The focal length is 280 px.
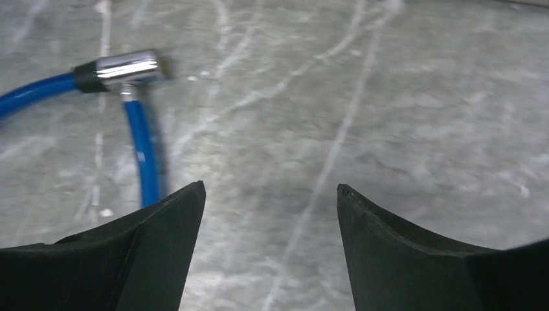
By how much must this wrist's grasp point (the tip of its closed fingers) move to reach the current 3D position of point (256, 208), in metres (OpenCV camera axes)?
(-0.012, 0.023, 0.067)

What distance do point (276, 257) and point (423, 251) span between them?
0.168 metres

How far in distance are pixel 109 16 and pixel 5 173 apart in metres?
0.144

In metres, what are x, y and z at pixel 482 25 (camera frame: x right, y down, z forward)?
(0.168, -0.107, 0.230)

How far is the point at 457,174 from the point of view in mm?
223

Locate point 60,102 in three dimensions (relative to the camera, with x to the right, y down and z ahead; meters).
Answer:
(-0.170, -0.040, 0.215)

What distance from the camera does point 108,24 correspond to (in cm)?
22.0

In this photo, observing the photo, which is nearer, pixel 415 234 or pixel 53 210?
pixel 415 234

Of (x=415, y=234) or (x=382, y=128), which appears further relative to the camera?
(x=382, y=128)

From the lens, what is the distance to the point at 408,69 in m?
0.226

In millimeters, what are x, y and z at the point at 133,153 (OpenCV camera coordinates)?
(-113, 0, 215)

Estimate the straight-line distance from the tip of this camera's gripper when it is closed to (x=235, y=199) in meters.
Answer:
0.074

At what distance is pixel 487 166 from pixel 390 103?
0.094m

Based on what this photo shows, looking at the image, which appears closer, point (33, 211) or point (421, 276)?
point (421, 276)

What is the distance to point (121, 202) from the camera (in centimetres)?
21.3

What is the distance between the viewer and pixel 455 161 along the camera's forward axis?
0.224m

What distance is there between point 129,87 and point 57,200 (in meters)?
0.102

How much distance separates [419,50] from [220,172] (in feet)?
0.618

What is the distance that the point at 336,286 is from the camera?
215 millimetres

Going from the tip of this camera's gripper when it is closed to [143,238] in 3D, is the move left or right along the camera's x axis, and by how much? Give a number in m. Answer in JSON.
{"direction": "left", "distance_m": 0.036}

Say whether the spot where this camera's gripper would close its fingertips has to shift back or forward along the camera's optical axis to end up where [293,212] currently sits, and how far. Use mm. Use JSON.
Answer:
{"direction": "forward", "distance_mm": 68}

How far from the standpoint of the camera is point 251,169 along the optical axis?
0.714ft

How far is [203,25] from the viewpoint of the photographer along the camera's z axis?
222mm

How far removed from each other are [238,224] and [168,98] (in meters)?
0.112

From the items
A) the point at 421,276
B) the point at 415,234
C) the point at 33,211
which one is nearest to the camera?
the point at 421,276

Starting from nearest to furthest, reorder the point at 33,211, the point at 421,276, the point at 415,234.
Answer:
the point at 421,276 < the point at 415,234 < the point at 33,211

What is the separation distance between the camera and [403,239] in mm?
76
